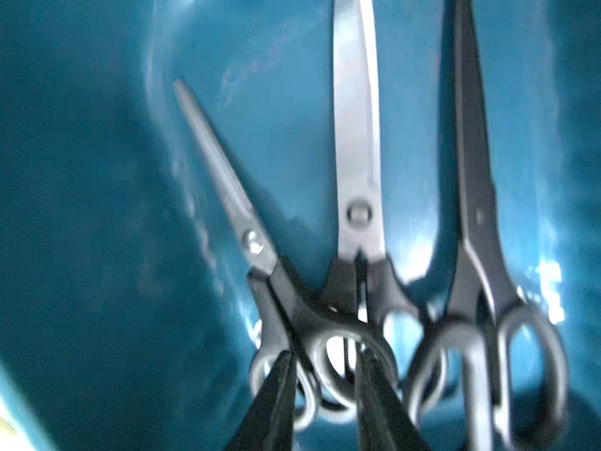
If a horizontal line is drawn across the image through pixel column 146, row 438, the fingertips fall above it.
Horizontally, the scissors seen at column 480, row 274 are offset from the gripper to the right.
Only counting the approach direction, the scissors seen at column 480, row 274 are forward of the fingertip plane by 1.6 centimetres.
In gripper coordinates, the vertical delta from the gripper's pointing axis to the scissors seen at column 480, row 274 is 2.9 centimetres up.
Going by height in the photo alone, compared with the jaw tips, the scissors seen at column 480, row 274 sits higher.
